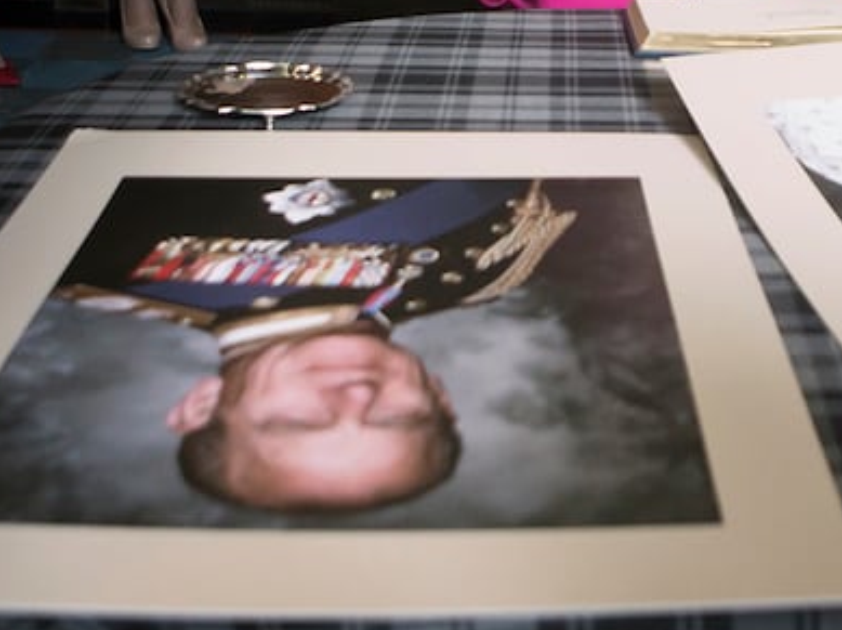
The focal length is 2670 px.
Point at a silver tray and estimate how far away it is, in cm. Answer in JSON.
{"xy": [265, 89], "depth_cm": 247.1}
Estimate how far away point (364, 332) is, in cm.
197.9
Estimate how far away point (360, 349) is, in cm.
195.7
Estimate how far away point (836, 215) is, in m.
2.19
